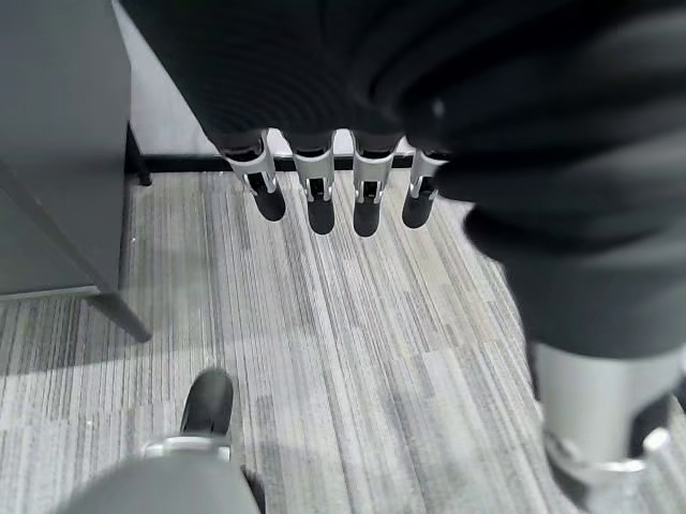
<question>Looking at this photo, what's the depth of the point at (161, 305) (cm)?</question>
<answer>64.4 centimetres</answer>
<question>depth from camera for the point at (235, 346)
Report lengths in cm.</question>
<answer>63.3 centimetres</answer>
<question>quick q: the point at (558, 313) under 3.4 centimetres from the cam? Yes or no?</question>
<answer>no</answer>
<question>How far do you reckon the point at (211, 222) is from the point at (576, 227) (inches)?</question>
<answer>31.6 inches</answer>
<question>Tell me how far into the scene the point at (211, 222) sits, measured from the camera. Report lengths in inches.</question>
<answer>30.2 inches</answer>
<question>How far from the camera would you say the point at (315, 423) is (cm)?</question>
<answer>59.3 centimetres</answer>
